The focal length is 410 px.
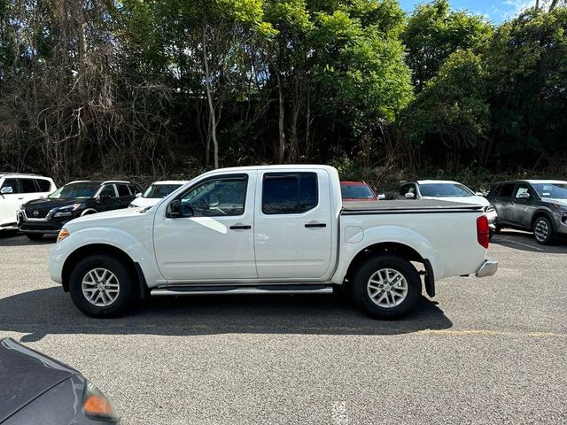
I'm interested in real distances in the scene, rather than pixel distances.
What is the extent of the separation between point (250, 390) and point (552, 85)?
64.8 ft

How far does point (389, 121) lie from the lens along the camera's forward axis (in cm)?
1934

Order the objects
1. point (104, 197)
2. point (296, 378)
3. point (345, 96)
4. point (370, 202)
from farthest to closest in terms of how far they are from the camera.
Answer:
point (345, 96)
point (104, 197)
point (370, 202)
point (296, 378)

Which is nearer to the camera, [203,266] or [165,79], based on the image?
[203,266]

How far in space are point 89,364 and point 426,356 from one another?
325 cm

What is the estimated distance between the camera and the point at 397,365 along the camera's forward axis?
12.5 ft

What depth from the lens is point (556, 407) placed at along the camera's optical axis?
3.10 metres

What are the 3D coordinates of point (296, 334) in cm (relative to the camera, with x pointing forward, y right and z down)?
(460, 14, 137)

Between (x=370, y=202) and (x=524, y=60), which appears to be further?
(x=524, y=60)

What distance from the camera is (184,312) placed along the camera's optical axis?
5410mm

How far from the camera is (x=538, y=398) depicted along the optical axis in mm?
3215

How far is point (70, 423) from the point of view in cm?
170

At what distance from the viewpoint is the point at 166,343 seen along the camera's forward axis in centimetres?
436

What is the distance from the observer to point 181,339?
176 inches

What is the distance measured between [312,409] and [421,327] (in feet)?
7.16

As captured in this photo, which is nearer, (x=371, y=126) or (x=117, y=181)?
(x=117, y=181)

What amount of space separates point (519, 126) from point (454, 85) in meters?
3.82

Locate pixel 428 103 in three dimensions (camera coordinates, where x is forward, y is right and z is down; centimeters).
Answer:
(1727, 613, -463)

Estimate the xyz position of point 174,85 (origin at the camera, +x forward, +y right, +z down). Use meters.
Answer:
(19.19, -5.10, -5.98)

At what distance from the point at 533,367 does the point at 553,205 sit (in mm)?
8117

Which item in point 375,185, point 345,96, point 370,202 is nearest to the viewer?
point 370,202

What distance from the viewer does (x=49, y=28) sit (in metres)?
16.7

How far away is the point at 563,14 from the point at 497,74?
326 cm
